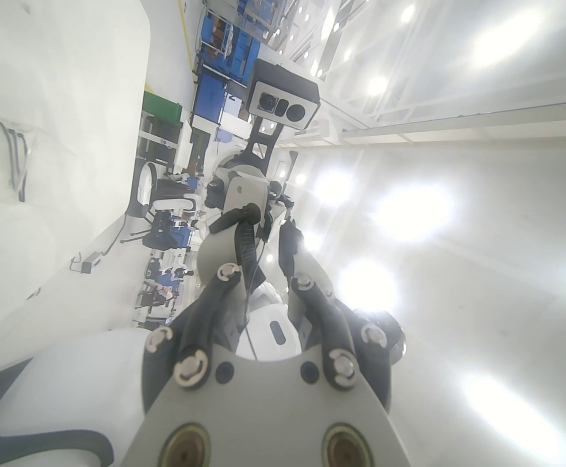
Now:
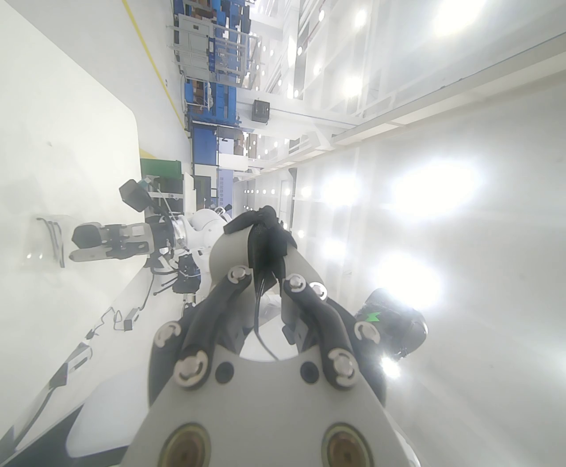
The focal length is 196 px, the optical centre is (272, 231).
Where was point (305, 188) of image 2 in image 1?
[301, 175]
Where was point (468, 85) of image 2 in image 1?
[482, 121]
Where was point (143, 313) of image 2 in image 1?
[105, 258]
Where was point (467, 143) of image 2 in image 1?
[461, 177]
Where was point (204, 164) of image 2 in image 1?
[204, 118]
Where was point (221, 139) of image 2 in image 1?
[229, 96]
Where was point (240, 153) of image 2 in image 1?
[245, 118]
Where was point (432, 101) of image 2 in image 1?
[445, 126]
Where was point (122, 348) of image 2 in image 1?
[75, 291]
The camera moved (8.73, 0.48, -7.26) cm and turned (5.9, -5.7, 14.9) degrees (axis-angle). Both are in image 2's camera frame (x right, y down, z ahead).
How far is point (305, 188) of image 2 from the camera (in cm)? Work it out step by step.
Match in image 1: (301, 175)
Lens distortion: small
Corrected for the turn = (301, 175) rotated by (-5.9, 5.7, -14.9) degrees = (307, 187)
Parallax in x = 307 - 305 = 2 px, too small to triangulate
Depth by eye ≈ 910.9 cm
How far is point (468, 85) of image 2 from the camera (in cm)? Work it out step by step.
Match in image 1: (482, 121)
Lens distortion: small
Corrected for the turn = (482, 121) rotated by (-5.9, 5.7, -14.9) degrees = (476, 82)
Parallax in x = 476 - 468 = 8 px, too small to triangulate
Depth by eye ≈ 420.3 cm
